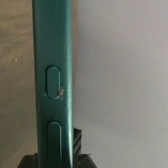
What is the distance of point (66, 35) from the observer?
0.235 ft

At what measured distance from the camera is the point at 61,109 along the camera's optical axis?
75mm

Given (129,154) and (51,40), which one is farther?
(129,154)

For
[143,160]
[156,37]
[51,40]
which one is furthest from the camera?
[143,160]

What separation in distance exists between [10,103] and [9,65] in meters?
0.055

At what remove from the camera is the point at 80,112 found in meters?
0.805

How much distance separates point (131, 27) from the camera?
27.99 inches

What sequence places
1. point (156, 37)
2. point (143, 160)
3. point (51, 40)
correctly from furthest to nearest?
point (143, 160)
point (156, 37)
point (51, 40)

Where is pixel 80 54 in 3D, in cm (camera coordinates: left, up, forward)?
(0.9, 7.4, 75.8)

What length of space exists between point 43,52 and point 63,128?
1.9 centimetres

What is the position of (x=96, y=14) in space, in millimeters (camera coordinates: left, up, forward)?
(-29, 165, 722)

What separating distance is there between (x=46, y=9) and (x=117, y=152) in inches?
30.49

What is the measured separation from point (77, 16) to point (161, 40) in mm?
203

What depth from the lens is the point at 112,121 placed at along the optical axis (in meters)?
0.790

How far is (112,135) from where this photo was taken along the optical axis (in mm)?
802

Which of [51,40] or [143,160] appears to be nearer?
[51,40]

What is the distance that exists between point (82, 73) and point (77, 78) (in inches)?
0.78

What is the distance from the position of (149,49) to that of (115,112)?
178 mm

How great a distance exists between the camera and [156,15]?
2.263ft

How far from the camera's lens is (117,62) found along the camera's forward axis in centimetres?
74.2

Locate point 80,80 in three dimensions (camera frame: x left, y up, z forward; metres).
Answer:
(0.011, 0.011, 0.779)

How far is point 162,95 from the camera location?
0.738 meters
